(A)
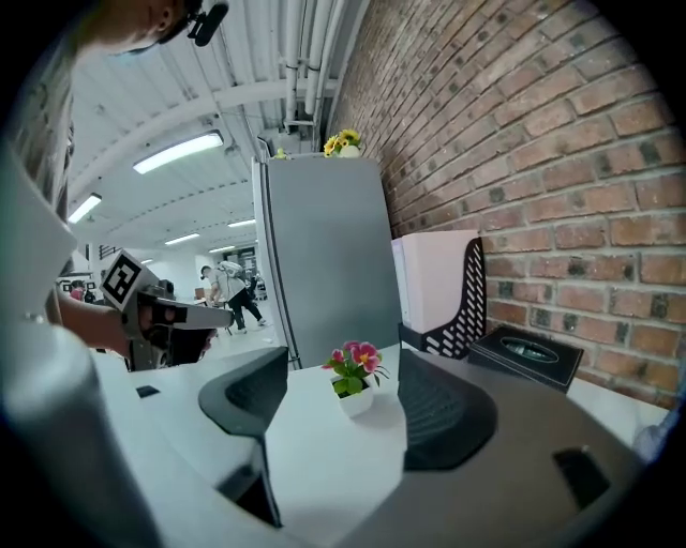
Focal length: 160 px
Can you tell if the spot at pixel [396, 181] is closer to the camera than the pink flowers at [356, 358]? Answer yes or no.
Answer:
no
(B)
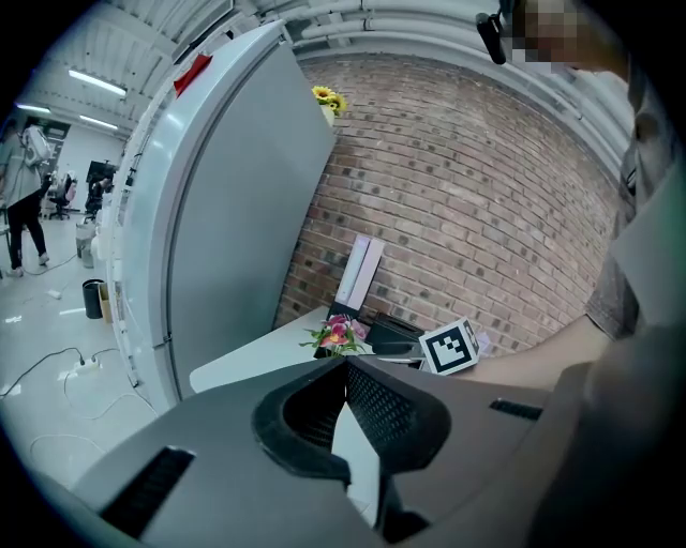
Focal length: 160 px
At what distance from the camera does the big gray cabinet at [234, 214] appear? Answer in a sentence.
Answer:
The big gray cabinet at [234, 214] lies at roughly 363 mm from the camera.
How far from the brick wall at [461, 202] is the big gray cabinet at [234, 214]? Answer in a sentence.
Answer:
The vector from the big gray cabinet at [234, 214] to the brick wall at [461, 202] has a length of 839 mm.
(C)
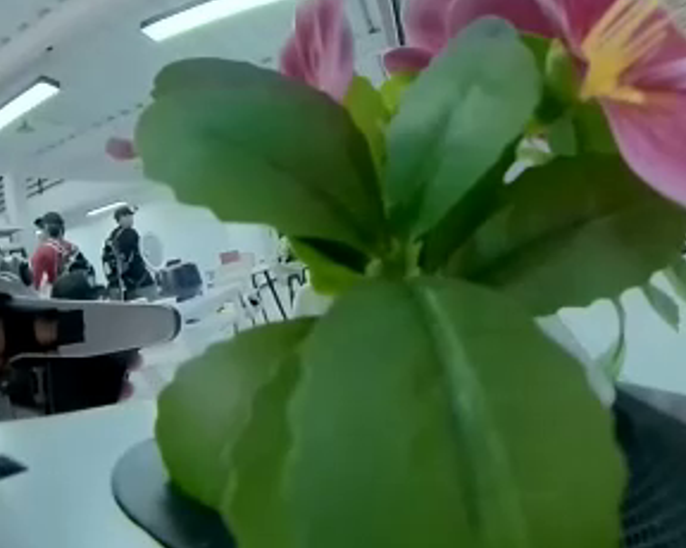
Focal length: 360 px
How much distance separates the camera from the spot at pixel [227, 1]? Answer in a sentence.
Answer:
The spot at pixel [227, 1] appears at a camera distance of 1914 mm.
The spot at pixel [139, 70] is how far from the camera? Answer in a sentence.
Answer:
In this image, the depth of the spot at pixel [139, 70] is roughly 3249 mm.
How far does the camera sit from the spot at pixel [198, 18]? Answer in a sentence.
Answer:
The estimated depth of the spot at pixel [198, 18] from the camera is 2038 mm.
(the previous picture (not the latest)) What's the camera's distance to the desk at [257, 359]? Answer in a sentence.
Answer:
Seen from the camera, the desk at [257, 359] lies at a depth of 314 mm.
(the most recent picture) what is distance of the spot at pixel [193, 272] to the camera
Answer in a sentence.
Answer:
The spot at pixel [193, 272] appears at a camera distance of 2720 mm.
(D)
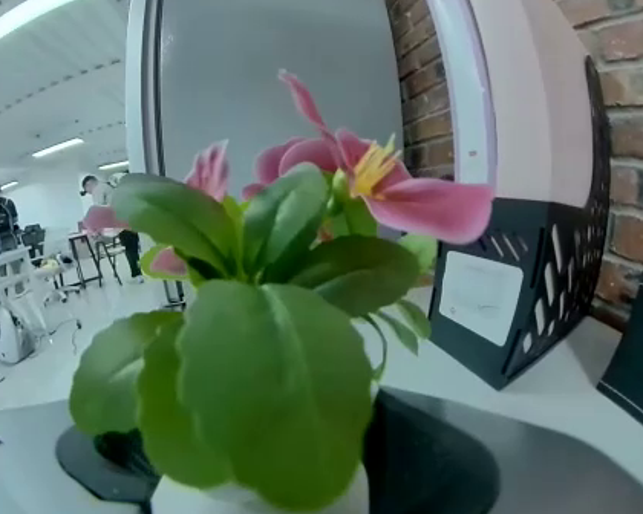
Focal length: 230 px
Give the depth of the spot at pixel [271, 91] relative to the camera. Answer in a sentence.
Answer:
The spot at pixel [271, 91] sits 372 mm from the camera.
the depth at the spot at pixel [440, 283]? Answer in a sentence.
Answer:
In camera coordinates, the spot at pixel [440, 283] has a depth of 191 mm.
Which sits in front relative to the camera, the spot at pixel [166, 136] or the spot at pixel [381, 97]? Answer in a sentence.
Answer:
When the spot at pixel [166, 136] and the spot at pixel [381, 97] are compared by distance to the camera, the closer is the spot at pixel [166, 136].
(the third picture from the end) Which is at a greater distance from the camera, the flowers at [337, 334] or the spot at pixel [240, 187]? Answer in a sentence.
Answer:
Of the flowers at [337, 334] and the spot at pixel [240, 187], the one with the larger depth is the spot at pixel [240, 187].
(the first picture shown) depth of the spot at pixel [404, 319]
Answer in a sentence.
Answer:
The spot at pixel [404, 319] sits 365 mm from the camera.
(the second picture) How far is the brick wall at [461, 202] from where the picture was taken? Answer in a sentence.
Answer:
The range from the camera to the brick wall at [461, 202] is 576 mm.
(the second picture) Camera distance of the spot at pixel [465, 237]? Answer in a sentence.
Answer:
Relative to the camera, the spot at pixel [465, 237] sits at a depth of 583 mm.
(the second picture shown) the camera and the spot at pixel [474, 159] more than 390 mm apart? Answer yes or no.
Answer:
yes
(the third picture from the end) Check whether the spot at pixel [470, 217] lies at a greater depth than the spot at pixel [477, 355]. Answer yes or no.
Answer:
yes
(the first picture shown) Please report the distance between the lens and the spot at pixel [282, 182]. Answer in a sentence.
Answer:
The spot at pixel [282, 182] appears at a camera distance of 577 mm.
